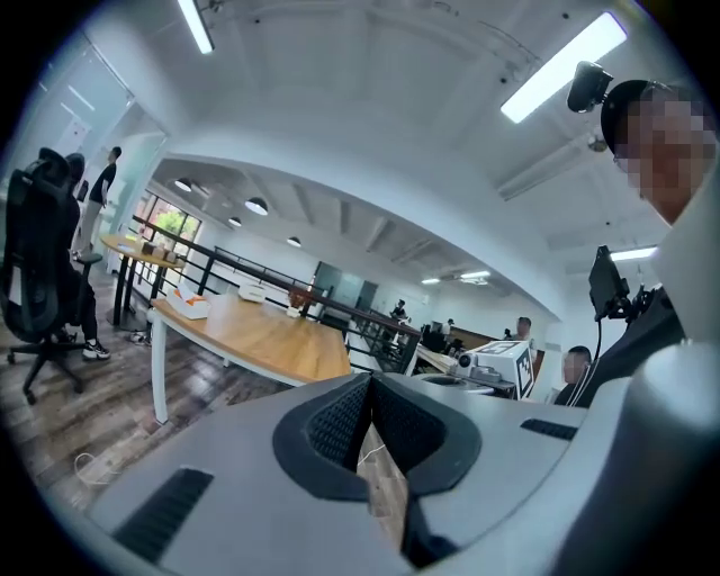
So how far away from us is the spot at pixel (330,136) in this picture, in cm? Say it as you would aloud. one hundred ninety-one centimetres
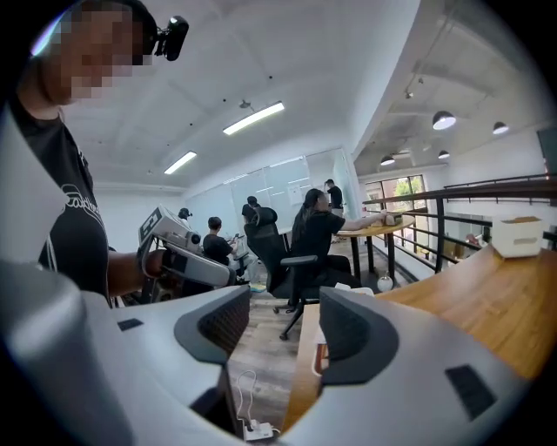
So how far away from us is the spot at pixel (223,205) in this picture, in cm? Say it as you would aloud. four hundred one centimetres
